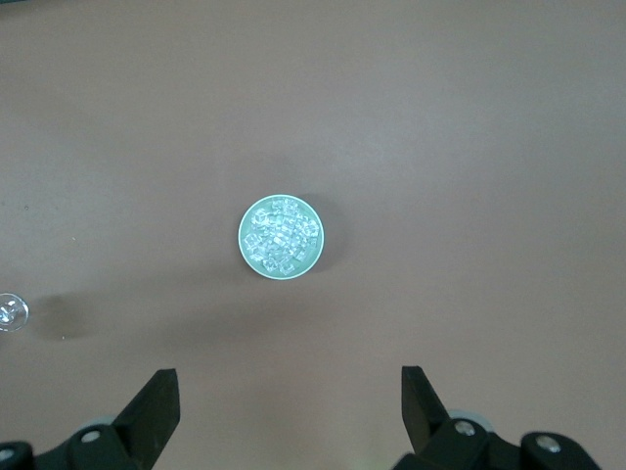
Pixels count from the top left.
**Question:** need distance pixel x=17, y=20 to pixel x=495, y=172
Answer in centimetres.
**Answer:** Somewhere around 82.4 centimetres.

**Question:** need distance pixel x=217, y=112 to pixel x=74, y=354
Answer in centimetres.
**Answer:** Somewhere around 49.9 centimetres.

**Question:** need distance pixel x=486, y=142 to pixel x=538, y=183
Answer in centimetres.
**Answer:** Somewhere around 11.4 centimetres.

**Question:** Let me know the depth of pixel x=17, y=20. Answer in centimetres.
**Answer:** Close to 61.2 centimetres.

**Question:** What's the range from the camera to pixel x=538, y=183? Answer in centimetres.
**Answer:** 63.4 centimetres, roughly.

